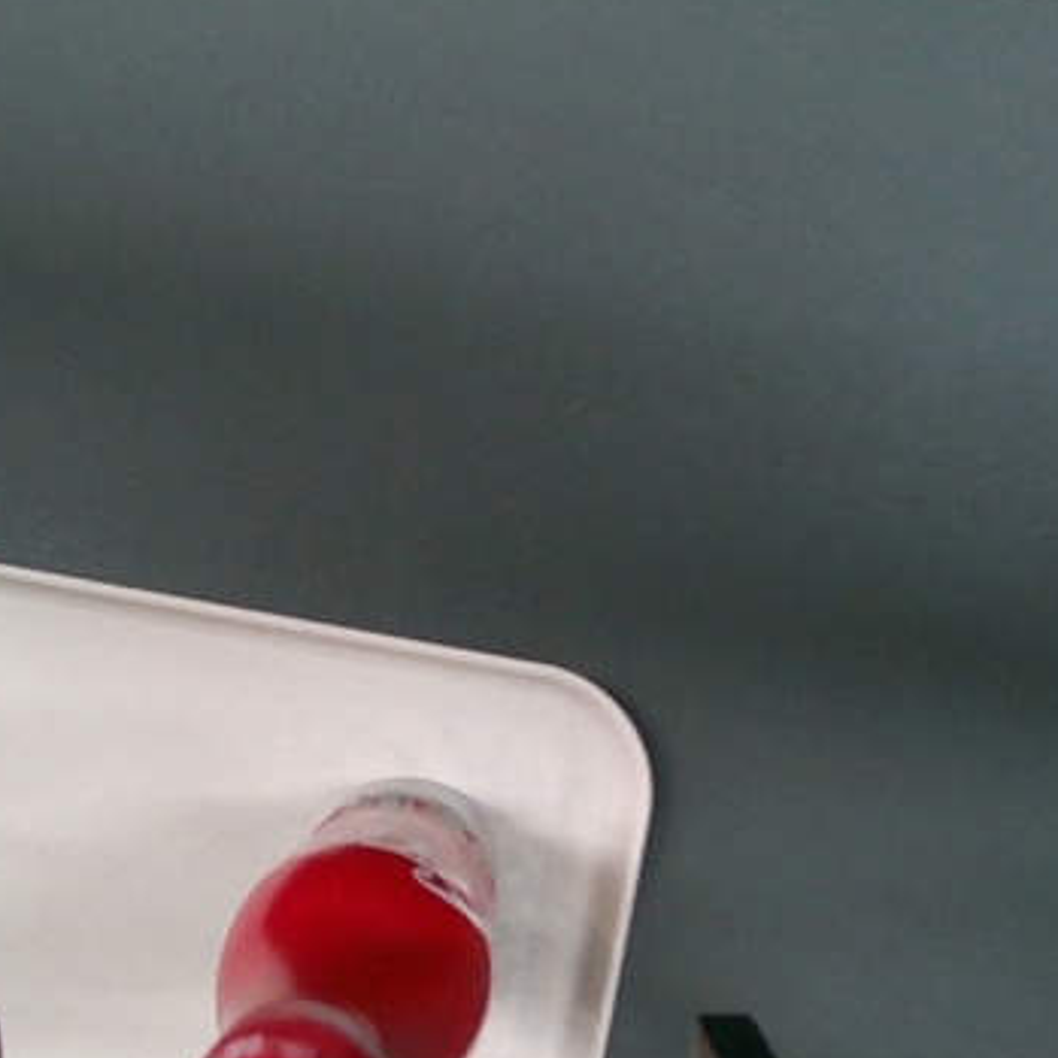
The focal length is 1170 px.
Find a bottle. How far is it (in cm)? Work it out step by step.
Position in the image: (356, 947)
Endpoints: (219, 985), (465, 1051)
Apparent size = √((465 − 219)² + (1051 − 985)²) = 255 px
Actual size ≈ 5.2 cm
Distance from the camera = focal length × actual size ÷ apparent size = 1170 × 5.2 ÷ 255 = 23.9 cm
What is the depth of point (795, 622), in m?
0.336
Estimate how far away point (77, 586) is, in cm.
34.6
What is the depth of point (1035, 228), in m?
0.334
